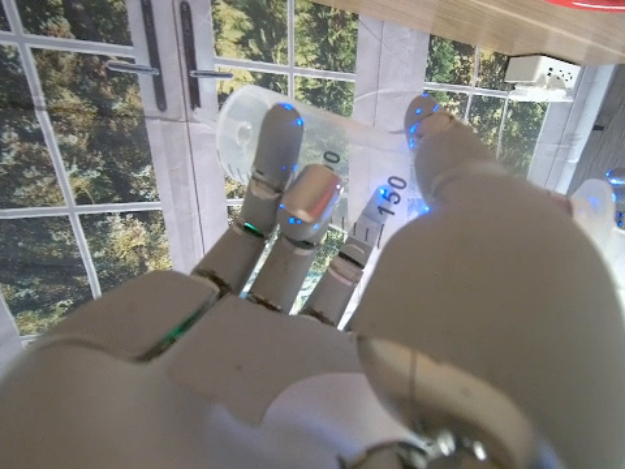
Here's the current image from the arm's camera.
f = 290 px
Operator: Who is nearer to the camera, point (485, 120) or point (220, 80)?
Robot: Point (220, 80).
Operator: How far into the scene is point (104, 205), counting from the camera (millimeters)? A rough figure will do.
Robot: 462 millimetres.
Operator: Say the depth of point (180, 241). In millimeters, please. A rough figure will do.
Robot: 516 millimetres.
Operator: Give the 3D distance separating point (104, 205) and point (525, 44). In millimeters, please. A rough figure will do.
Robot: 743 millimetres.
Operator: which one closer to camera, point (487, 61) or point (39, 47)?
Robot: Point (39, 47).
